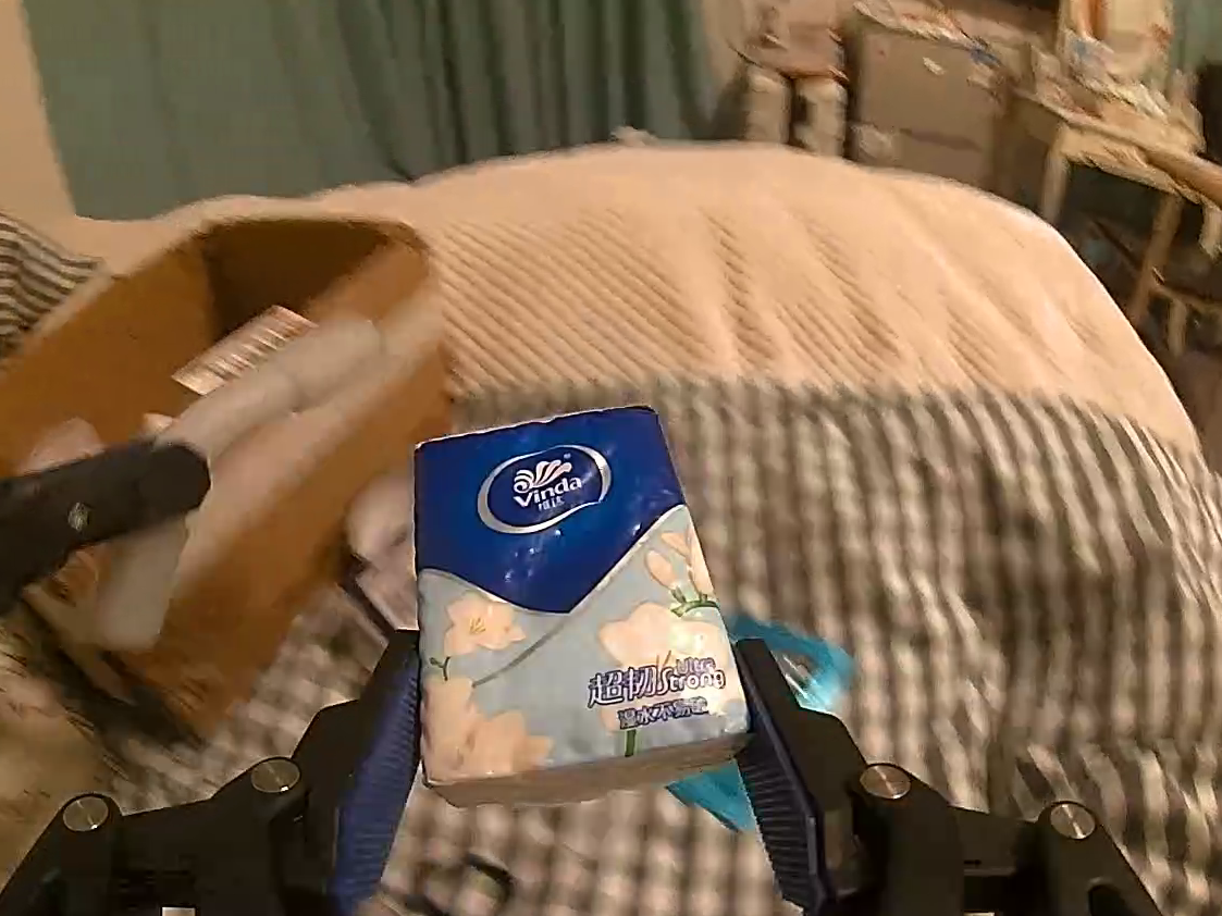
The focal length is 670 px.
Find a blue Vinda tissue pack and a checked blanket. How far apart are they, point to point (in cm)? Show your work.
Blue Vinda tissue pack: pixel (570, 604), depth ≈ 10.8 cm
Checked blanket: pixel (963, 573), depth ≈ 31.1 cm
Gap in the image plane ≈ 20.6 cm
Depth gap = 31.1 - 10.8 = 20.3 cm
Distance = √(gap in the image plane² + depth gap²) = √(20.6² + 20.3²) = 28.9 cm
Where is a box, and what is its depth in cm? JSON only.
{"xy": [232, 528], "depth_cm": 27.2}
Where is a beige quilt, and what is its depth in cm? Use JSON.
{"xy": [743, 257], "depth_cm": 48.5}
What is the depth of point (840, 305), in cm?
46.3
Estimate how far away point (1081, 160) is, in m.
1.413
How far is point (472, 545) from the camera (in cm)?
11.6
